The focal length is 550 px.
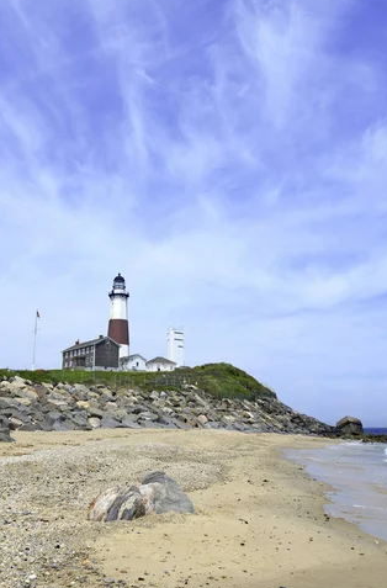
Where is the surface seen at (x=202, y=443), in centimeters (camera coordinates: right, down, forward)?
(46, 743, 2713)

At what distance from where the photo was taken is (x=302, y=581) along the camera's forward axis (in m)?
7.35

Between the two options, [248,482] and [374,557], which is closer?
[374,557]

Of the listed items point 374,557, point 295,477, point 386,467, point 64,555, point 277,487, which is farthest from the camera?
point 386,467

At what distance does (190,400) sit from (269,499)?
129ft

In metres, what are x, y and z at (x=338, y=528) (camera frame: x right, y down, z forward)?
(2.88, 4.67, 10.89)

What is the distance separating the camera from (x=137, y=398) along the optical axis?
44184mm

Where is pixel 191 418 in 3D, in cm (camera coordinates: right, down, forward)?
(-14, 968, 4227)

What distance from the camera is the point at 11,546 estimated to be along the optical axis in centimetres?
710

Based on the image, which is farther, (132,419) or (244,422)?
(244,422)

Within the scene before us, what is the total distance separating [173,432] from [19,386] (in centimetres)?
1055

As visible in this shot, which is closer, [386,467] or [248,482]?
[248,482]

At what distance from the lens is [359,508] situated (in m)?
13.5

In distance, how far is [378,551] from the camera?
30.4 ft

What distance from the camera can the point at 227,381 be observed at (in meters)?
70.6

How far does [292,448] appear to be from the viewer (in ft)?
115

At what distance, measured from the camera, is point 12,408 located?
26621 mm

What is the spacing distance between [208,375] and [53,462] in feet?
189

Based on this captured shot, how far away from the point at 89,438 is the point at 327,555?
1640cm

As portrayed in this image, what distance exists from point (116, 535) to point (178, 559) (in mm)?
1227

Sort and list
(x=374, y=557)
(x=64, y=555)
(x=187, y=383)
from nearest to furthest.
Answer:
(x=64, y=555) → (x=374, y=557) → (x=187, y=383)

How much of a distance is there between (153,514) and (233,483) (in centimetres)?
619

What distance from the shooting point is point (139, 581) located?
6488 millimetres
